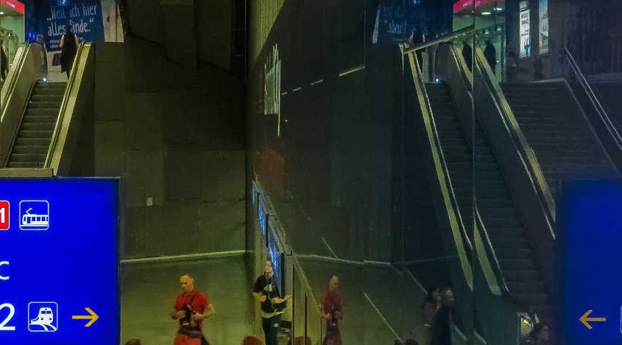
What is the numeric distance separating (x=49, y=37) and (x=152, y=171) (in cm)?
522

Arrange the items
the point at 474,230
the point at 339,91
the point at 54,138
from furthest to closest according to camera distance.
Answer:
the point at 54,138 > the point at 339,91 > the point at 474,230

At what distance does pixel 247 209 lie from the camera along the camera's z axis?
24.1 m

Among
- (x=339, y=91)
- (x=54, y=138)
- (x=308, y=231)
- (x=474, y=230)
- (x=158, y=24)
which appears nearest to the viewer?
(x=474, y=230)

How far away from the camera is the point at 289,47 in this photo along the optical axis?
6.79 meters

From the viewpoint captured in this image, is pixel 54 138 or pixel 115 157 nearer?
pixel 54 138

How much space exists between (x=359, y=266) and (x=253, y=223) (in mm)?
14934

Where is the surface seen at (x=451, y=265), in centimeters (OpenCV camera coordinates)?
(36, 24, 230)

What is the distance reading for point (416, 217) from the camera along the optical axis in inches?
107

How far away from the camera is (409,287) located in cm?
288

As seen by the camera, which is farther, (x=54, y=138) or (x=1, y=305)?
(x=54, y=138)

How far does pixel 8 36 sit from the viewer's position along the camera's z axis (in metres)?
24.1

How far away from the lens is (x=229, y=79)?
25.5 meters

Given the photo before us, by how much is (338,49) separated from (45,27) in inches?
980

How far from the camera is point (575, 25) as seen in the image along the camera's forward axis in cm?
160

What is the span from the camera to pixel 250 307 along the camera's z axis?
17.4 metres

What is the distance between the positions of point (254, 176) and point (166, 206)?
26.9 feet

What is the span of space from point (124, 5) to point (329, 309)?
761 inches

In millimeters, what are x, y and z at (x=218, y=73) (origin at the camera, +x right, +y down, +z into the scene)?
(-2679, -2870, 25325)

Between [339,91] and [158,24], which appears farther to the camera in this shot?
[158,24]

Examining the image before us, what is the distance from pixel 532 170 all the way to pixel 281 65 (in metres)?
6.17

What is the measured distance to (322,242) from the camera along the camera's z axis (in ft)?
15.8

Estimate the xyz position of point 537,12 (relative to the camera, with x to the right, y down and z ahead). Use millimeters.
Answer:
(449, -317, 1768)
